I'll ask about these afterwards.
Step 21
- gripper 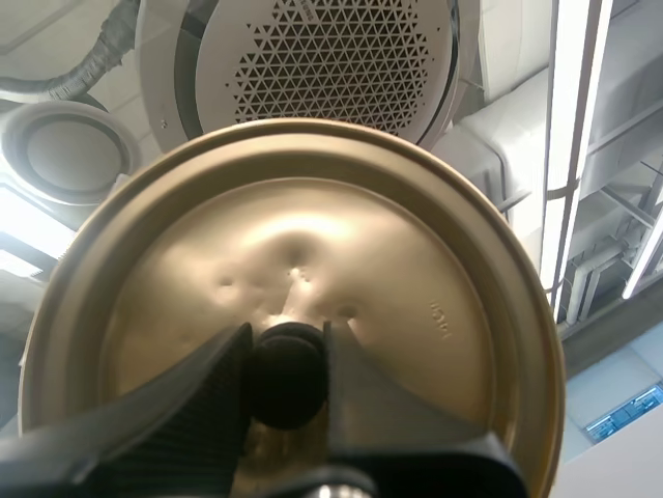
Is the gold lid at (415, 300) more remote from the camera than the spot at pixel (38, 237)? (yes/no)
no
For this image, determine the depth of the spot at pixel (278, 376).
11.9 centimeters
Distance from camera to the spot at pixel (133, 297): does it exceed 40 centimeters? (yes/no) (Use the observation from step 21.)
no
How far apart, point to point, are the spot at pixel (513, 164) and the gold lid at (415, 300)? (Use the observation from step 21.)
192.3 centimeters
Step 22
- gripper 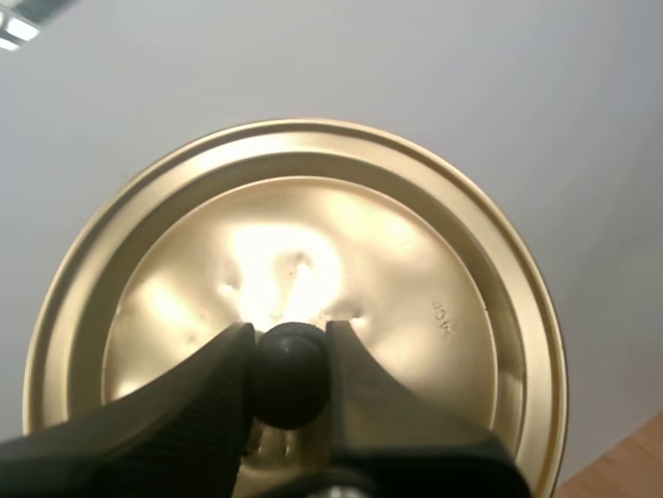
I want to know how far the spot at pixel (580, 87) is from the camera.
39.1 centimeters
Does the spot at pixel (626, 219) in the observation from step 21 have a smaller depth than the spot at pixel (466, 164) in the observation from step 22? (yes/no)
no
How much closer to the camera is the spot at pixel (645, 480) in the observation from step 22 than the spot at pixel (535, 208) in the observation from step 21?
154.3 centimeters
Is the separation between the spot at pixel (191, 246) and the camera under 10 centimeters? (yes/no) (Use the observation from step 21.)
no
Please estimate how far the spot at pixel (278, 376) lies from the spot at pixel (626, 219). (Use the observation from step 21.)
456.4 centimeters
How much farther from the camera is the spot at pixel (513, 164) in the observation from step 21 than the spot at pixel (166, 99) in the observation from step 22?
149.7 centimeters
